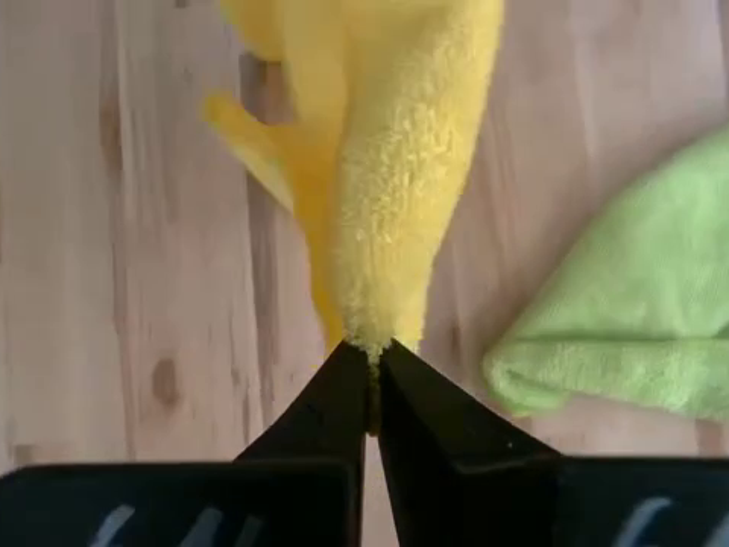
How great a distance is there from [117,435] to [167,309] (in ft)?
0.30

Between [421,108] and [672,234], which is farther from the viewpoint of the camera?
[672,234]

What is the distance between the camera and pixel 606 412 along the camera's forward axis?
31.0 centimetres

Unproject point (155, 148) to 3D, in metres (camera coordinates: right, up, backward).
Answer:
(-0.144, 0.086, -0.327)

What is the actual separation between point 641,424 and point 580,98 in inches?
8.07

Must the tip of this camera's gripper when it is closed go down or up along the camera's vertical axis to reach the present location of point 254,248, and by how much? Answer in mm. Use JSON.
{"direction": "up", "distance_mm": 35}

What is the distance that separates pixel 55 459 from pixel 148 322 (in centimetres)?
11.4

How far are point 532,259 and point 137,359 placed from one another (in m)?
0.27

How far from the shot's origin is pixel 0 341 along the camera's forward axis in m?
0.32

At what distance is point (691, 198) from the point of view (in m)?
0.29

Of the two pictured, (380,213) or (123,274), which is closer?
(380,213)

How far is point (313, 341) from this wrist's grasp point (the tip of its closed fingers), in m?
0.21

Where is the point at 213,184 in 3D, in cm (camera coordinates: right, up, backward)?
(-10.2, 6.0, -32.5)

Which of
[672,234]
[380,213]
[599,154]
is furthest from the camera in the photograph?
[599,154]

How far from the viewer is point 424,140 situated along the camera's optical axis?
0.394 ft

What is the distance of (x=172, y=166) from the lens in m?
0.33

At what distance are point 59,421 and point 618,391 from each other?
1.168 feet

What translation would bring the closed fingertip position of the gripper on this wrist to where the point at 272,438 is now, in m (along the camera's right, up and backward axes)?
(-0.014, -0.003, 0.047)

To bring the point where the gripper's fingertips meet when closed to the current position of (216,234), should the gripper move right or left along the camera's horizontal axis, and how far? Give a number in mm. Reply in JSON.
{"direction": "left", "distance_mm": 101}

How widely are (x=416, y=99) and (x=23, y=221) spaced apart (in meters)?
0.33

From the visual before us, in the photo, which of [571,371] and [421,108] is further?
[571,371]

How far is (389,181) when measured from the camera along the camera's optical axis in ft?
0.39

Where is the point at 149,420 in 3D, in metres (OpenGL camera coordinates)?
(-0.143, -0.098, -0.317)

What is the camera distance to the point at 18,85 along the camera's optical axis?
1.090 ft

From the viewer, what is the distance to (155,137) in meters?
0.33

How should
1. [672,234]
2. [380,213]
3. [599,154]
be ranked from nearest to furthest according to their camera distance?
[380,213], [672,234], [599,154]

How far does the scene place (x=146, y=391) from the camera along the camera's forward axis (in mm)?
318
